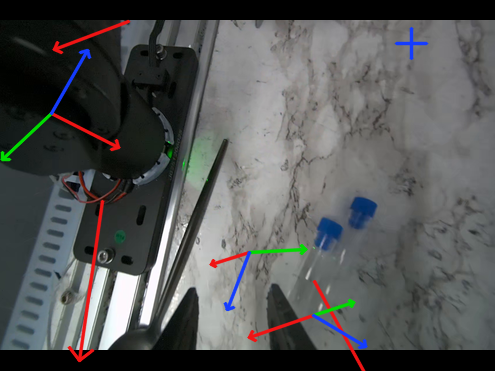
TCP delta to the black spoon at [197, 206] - 0.025 m to the left; 0.000 m up; 0.078 m forward.
